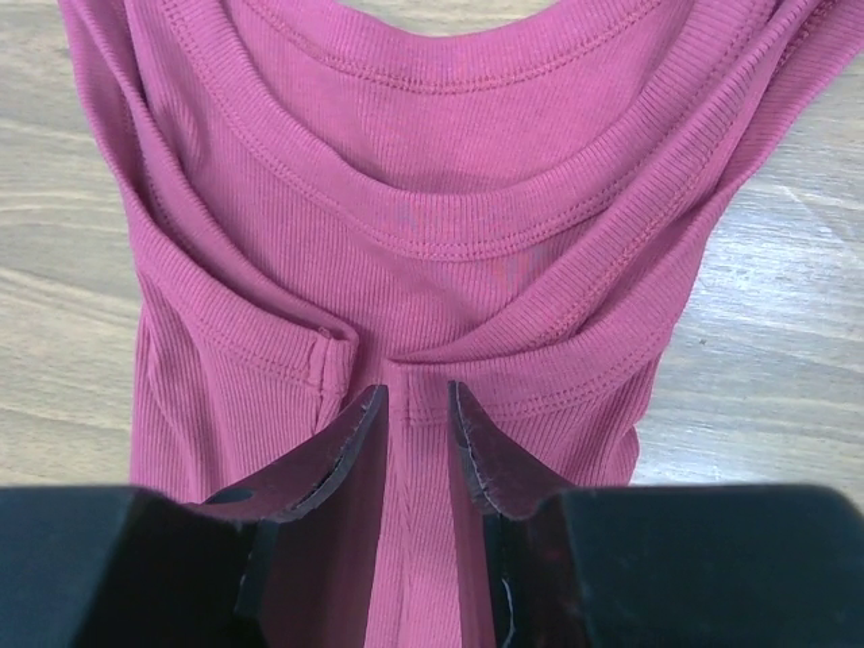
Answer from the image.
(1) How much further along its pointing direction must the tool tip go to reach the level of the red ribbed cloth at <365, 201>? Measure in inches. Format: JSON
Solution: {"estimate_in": 2.4}
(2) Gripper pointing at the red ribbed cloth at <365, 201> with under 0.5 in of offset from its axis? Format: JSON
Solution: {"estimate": false}
